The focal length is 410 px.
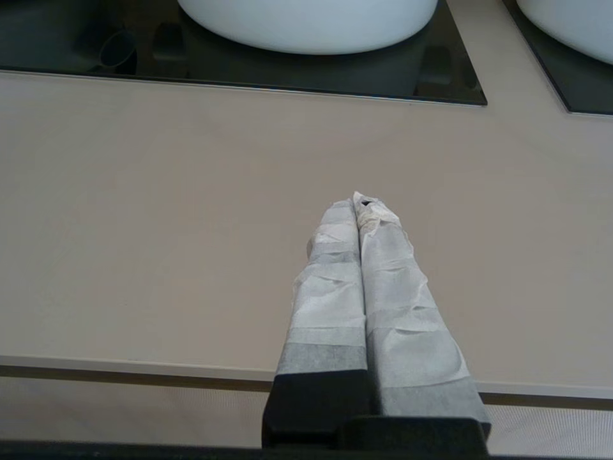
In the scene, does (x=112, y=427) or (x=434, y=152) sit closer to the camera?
(x=112, y=427)

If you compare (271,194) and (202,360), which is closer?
(202,360)

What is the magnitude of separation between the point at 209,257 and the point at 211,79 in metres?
0.201

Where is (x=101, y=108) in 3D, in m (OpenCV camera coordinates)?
(-0.181, -0.108, 0.370)

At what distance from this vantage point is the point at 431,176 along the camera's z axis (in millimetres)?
325

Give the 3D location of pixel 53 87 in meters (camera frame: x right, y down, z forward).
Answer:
(-0.232, -0.131, 0.386)

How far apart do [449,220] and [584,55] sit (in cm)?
29.8

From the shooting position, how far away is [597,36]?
396mm

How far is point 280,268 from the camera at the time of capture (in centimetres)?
27.2

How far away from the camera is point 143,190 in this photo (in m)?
0.312

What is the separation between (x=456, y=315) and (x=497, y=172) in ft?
0.465

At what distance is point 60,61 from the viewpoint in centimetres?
40.9

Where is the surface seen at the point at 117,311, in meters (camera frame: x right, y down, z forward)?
(-0.114, 0.049, 0.252)

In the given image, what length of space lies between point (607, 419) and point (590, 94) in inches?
12.14

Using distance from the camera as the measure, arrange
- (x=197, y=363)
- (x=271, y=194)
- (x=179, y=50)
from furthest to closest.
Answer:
1. (x=179, y=50)
2. (x=271, y=194)
3. (x=197, y=363)

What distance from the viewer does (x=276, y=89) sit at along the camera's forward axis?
388mm

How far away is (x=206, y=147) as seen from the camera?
0.341m

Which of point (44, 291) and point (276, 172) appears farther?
point (276, 172)

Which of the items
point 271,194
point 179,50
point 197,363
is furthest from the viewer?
point 179,50

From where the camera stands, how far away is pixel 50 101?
1.229ft

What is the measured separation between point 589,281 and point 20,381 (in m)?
0.358

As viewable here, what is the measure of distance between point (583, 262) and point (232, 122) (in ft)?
0.969

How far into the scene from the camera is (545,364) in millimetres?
234
